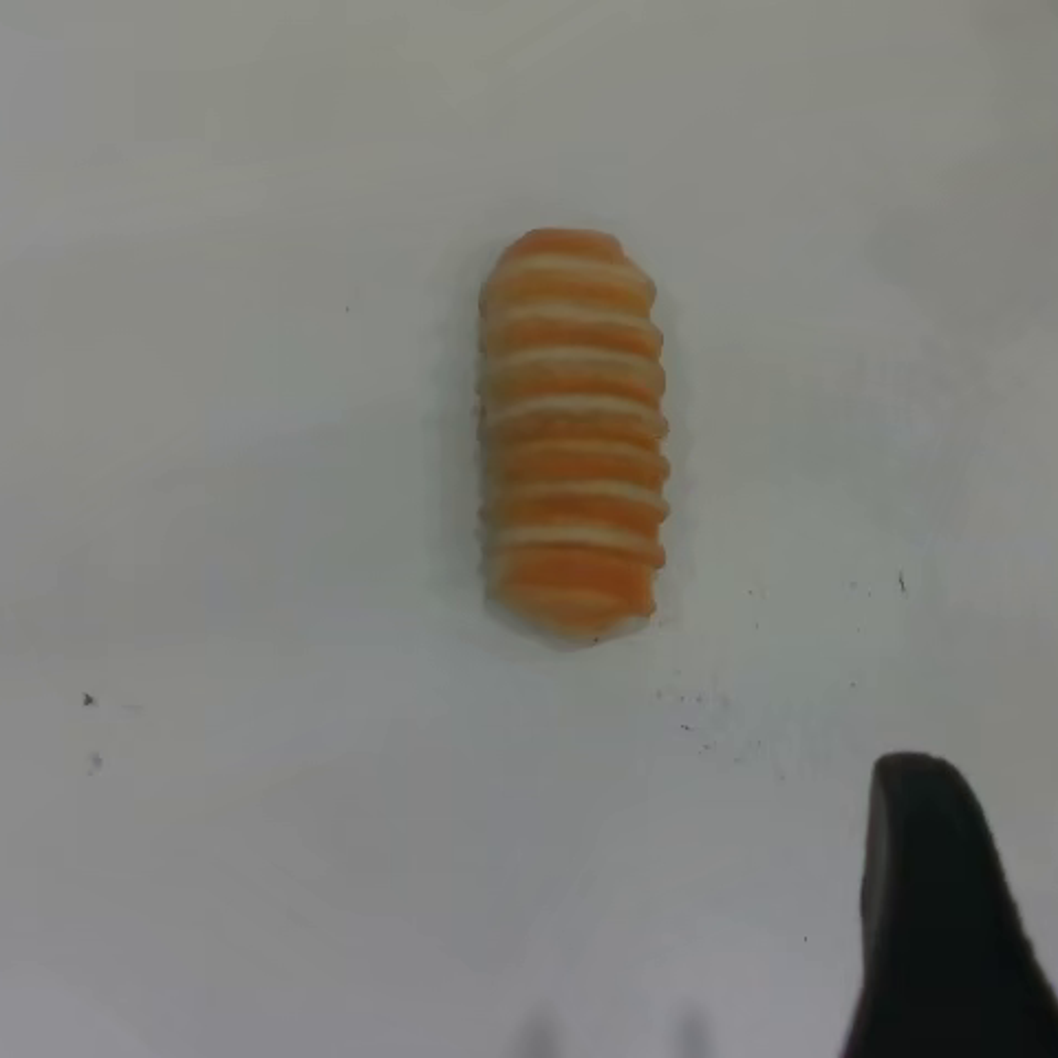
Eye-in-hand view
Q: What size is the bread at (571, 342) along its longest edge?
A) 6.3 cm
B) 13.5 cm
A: B) 13.5 cm
